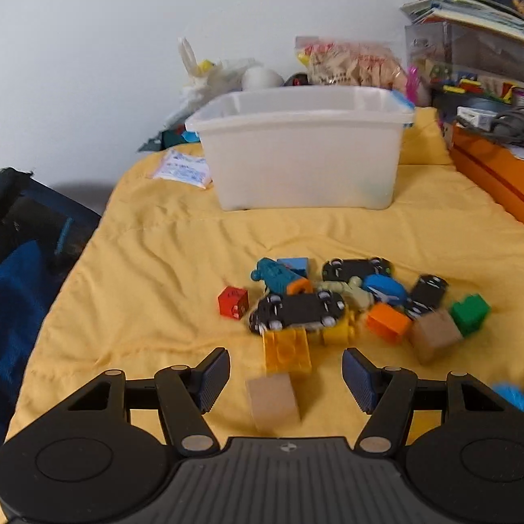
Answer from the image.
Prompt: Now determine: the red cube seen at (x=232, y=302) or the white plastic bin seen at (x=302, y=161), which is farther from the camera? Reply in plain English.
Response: Of the red cube seen at (x=232, y=302) and the white plastic bin seen at (x=302, y=161), the one sitting further away is the white plastic bin.

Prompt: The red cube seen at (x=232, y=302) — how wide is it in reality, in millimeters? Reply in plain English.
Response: The span of the red cube seen at (x=232, y=302) from edge to edge is 29 mm.

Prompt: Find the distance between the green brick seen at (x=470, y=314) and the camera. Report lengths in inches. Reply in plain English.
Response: Seen from the camera, the green brick seen at (x=470, y=314) lies at a depth of 8.2 in.

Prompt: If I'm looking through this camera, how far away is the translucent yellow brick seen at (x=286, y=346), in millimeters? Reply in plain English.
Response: The distance from the camera to the translucent yellow brick seen at (x=286, y=346) is 211 mm.

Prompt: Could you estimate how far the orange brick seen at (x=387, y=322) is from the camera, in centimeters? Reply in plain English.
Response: From the viewpoint of this photo, the orange brick seen at (x=387, y=322) is 22.8 cm away.

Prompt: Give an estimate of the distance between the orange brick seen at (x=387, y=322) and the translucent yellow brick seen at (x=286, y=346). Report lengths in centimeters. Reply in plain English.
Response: Going straight from the orange brick seen at (x=387, y=322) to the translucent yellow brick seen at (x=286, y=346) covers 8.3 cm.

